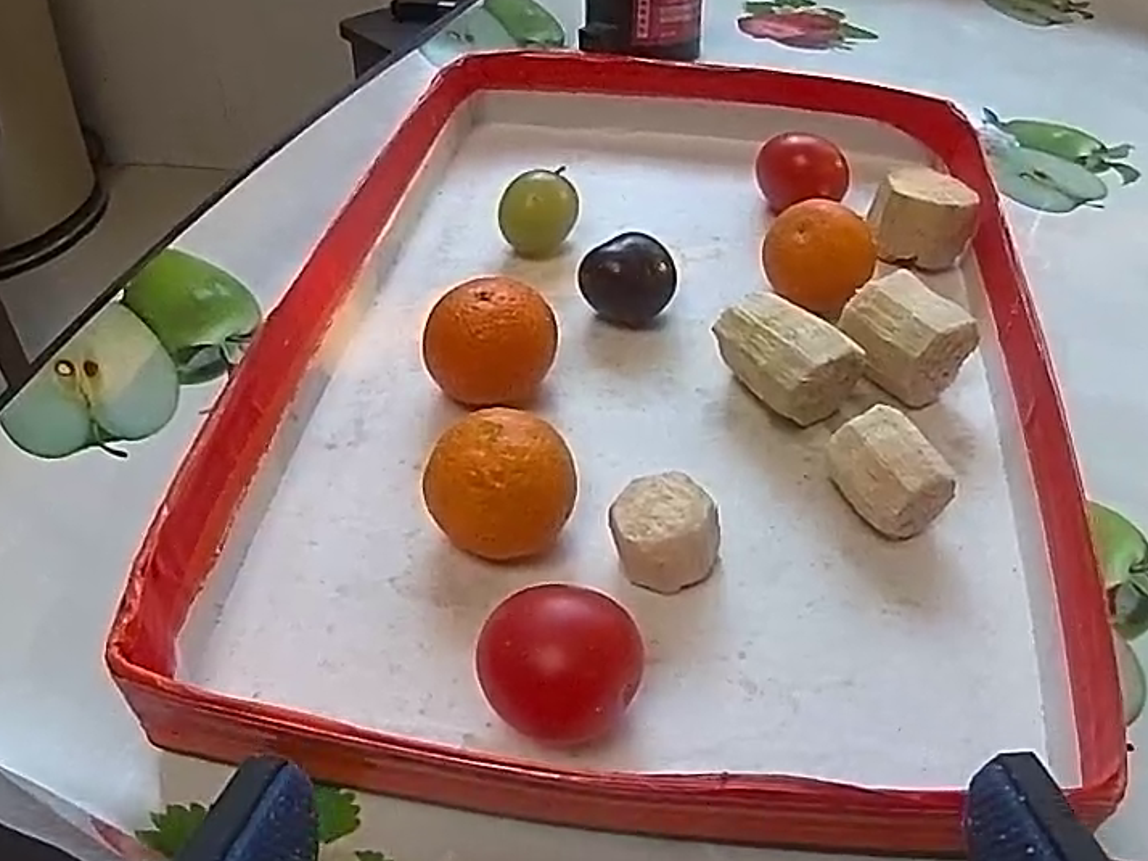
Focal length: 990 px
If you extend the line from the green fruit at [192, 304] through the beige chunk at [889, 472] beyond the beige chunk, does it keep heading left or right horizontally?
a: left
b: right
b
If you cropped inward from the left edge of this photo, which would be cut off first, the green fruit at [192, 304] or the beige chunk?
a: the beige chunk
b: the green fruit
b
Suppose a camera move to centre the red-rimmed tray at [299, 610] is too large. Which side of centre will the red-rimmed tray at [299, 610] end up on, left or right?
a: right
b: left
a
If the image were displayed upside down on a monitor, which of the green fruit at [192, 304] or the beige chunk would a viewer see further up the screen?
a: the beige chunk
b: the green fruit
a
